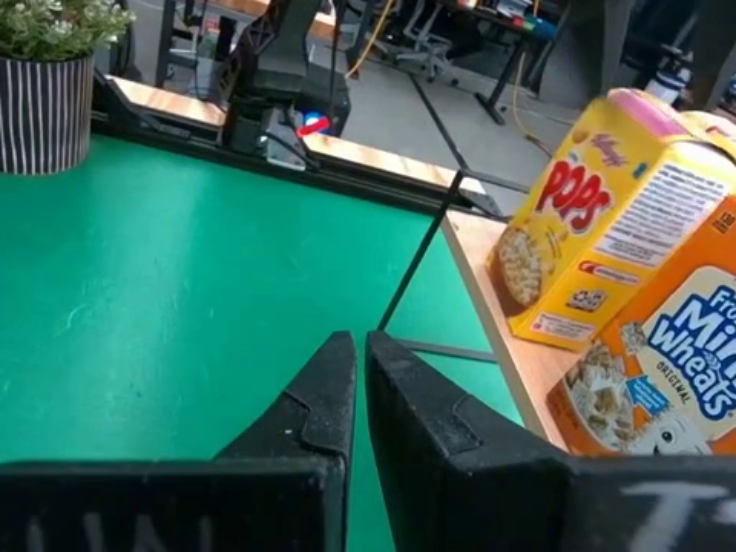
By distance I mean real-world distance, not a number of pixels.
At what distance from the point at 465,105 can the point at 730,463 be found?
4.73m

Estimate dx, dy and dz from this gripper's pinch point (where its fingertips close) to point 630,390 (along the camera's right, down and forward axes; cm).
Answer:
(10.5, 2.8, 10.1)

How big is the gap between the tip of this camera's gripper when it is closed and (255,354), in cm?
30.8

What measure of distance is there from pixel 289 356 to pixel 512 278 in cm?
19.3

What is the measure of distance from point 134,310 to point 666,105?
1.246 feet

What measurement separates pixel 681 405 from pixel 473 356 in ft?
1.02

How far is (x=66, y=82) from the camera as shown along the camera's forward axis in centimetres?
43.3

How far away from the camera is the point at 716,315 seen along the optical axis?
0.18 meters

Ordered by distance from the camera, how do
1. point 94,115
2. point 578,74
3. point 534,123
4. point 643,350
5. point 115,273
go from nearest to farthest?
1. point 643,350
2. point 578,74
3. point 115,273
4. point 94,115
5. point 534,123

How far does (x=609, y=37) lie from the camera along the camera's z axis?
0.23m

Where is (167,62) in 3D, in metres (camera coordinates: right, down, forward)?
(-0.940, -1.005, 2.245)

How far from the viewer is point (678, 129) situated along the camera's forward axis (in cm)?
24.3

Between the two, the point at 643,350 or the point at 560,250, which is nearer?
the point at 643,350

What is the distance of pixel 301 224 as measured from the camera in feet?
1.88

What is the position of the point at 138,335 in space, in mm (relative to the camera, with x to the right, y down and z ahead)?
(-178, 46, 371)

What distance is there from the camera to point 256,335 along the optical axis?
0.42m

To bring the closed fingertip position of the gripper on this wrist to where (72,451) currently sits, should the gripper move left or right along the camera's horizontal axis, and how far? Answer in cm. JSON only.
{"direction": "left", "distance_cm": 18.1}

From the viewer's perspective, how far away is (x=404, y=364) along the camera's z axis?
88 millimetres

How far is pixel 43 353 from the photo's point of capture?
0.33 m

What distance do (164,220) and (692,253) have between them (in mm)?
442

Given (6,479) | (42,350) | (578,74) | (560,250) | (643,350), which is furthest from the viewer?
(42,350)

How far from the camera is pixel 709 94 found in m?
0.25

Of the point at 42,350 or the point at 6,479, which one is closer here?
the point at 6,479

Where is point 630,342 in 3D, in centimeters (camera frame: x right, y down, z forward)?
(10.7, 2.7, 21.5)

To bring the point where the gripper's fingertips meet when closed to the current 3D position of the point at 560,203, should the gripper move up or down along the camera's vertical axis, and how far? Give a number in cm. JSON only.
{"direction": "up", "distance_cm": 5.9}

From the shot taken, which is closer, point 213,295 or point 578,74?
point 578,74

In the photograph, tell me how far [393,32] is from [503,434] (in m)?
4.86
